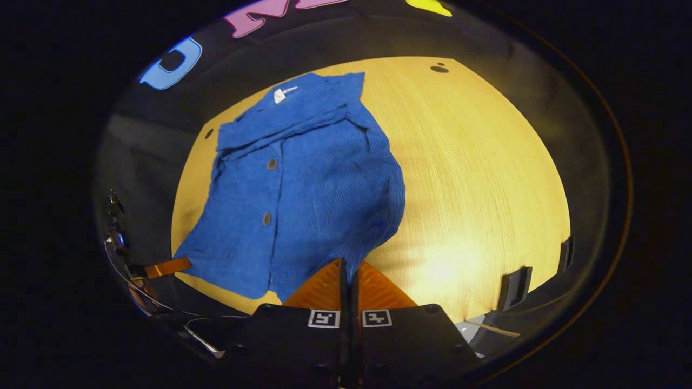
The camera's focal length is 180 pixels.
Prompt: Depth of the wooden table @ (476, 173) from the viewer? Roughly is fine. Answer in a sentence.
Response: It's 0.20 m away.

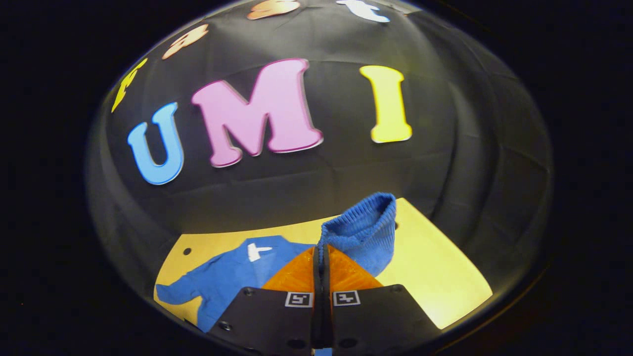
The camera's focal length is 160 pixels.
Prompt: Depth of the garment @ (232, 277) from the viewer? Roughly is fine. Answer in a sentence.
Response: It's 0.35 m away.

